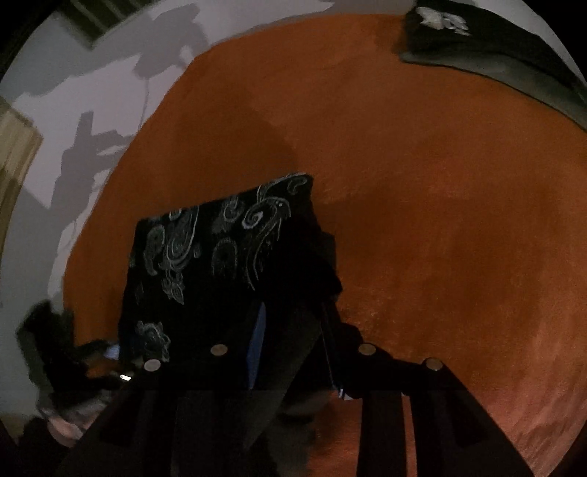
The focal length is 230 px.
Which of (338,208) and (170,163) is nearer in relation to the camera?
(338,208)

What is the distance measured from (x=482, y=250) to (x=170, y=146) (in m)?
0.523

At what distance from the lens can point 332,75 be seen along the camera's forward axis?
27.9 cm

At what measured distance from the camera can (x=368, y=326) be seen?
15.9cm

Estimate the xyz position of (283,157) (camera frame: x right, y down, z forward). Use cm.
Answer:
(-0.9, -10.4, 25.1)

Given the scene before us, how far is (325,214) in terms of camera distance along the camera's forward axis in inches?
8.08

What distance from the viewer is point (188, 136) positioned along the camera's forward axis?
367 millimetres

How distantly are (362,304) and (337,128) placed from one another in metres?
0.197

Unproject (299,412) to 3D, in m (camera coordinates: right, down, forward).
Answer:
(0.006, 0.133, 0.145)

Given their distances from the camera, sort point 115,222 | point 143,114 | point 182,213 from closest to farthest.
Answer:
point 182,213
point 115,222
point 143,114

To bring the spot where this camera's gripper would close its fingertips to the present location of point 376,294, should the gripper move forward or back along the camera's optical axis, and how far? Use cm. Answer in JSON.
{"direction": "forward", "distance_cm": 3.6}

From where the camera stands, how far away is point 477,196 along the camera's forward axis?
151mm

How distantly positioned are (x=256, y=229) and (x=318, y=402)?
159 mm

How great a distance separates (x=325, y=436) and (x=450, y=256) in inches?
7.12

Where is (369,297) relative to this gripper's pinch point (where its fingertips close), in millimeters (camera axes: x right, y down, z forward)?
(60, 3, 37)

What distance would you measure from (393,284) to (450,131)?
7.29 inches

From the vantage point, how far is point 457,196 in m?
0.160

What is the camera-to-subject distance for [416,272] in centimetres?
15.8

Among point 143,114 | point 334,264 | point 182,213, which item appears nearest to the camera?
point 334,264

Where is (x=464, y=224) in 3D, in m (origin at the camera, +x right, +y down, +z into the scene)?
(0.147, -0.018, 0.151)

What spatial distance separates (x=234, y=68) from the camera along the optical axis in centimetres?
42.1

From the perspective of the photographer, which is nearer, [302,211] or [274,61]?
[302,211]

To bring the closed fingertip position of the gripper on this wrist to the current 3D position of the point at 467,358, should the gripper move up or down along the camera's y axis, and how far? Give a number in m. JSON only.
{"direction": "down", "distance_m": 0.049}

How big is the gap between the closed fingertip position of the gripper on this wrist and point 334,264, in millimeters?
65

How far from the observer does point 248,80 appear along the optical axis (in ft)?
1.192

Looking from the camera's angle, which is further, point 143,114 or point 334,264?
point 143,114

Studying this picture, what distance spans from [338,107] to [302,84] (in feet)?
0.327
